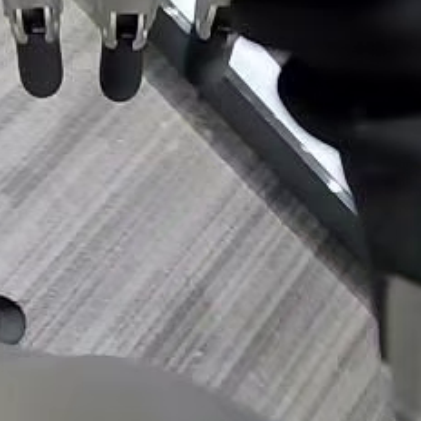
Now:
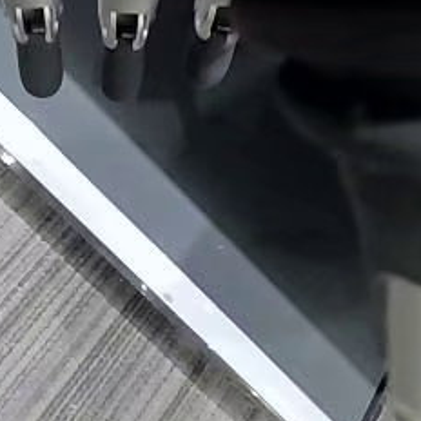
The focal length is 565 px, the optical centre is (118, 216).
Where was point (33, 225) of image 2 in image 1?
[239, 174]
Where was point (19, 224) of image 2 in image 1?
[227, 172]
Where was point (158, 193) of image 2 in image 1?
hidden
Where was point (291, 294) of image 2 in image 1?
out of view
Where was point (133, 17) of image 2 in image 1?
on the gripper
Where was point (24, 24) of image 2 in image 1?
on the gripper
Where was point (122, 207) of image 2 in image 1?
hidden
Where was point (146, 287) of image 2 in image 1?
hidden
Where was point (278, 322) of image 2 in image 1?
out of view
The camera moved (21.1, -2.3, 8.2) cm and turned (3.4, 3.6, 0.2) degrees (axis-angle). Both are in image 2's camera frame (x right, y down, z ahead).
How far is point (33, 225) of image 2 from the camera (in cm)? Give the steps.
Same point in image 1: (239, 174)
Lens distortion: small
Corrected for the turn = (239, 174) rotated by (-3.4, -3.6, -0.2) degrees = (202, 208)
Parallax in x = 202 − 33 = 169 px
Pixels from centre = 202 − 118 = 84 px
Depth = (focal length × move right − pixels from centre × move ahead) ÷ parallax = (565 × 21.1 − 84 × 8.2) ÷ 169 = (11921.5 − 688.8) ÷ 169 = 11232.7 ÷ 169 = 66.5 cm
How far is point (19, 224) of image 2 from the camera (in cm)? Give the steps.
Same point in image 1: (227, 172)
Lens distortion: small
Corrected for the turn = (227, 172) rotated by (-3.4, -3.6, -0.2) degrees = (190, 206)
Parallax in x = 190 − 19 = 171 px
Pixels from centre = 190 − 118 = 72 px
Depth = (focal length × move right − pixels from centre × move ahead) ÷ parallax = (565 × 21.1 − 72 × 8.2) ÷ 171 = (11921.5 − 590.4) ÷ 171 = 11331.1 ÷ 171 = 66.3 cm
